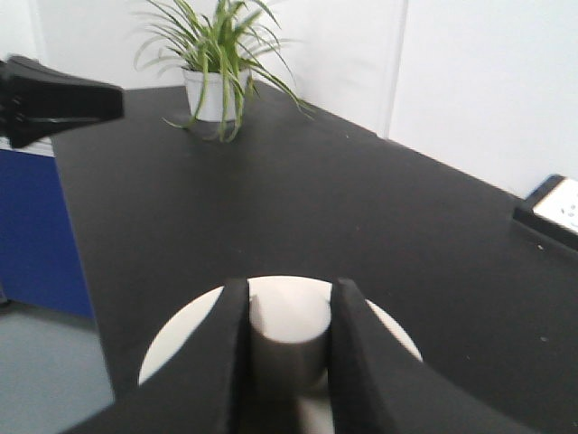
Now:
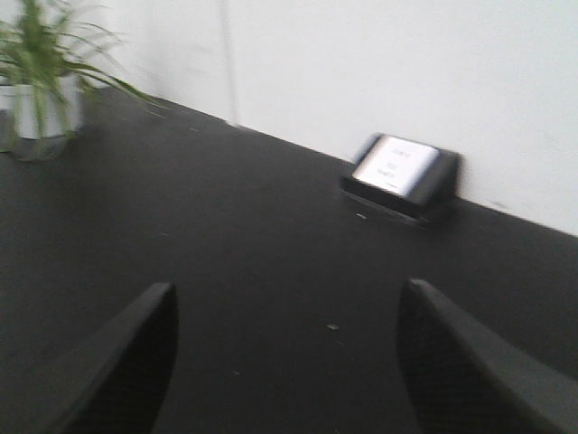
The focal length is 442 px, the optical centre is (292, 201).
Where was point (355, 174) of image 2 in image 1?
[534, 209]
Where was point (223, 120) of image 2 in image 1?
[370, 131]
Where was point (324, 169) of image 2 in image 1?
[487, 196]
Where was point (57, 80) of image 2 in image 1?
[238, 73]
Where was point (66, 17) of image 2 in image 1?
[251, 19]
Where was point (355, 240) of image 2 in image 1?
[539, 267]
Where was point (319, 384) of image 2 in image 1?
[542, 380]
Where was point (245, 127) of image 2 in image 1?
[394, 141]
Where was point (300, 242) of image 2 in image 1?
[486, 259]
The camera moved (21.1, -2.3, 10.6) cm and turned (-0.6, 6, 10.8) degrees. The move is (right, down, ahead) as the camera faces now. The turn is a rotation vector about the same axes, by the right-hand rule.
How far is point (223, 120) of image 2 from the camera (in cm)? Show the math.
Match in image 1: (370, 131)
Lens distortion: small
Corrected for the turn = (370, 131) rotated by (0.6, -6, -10.8) degrees = (309, 118)
Parallax in x = 309 − 223 = 86 px
Pixels from centre = 309 − 292 = 17 px
Depth = (focal length × move right − pixels from centre × move ahead) / parallax = (442 × 21.1 − 17 × 10.6) / 86 = (9326.2 − 180.2) / 86 = 9146 / 86 = 106.3 cm
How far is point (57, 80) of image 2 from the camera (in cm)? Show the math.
Match in image 1: (238, 73)
Lens distortion: small
Corrected for the turn = (238, 73) rotated by (0.6, -6, -10.8) degrees = (166, 82)
Parallax in x = 166 − 57 = 109 px
Pixels from centre = 166 − 292 = -126 px
Depth = (focal length × move right − pixels from centre × move ahead) / parallax = (442 × 21.1 − (-126) × 10.6) / 109 = (9326.2 − (-1335.6)) / 109 = 10661.8 / 109 = 97.8 cm
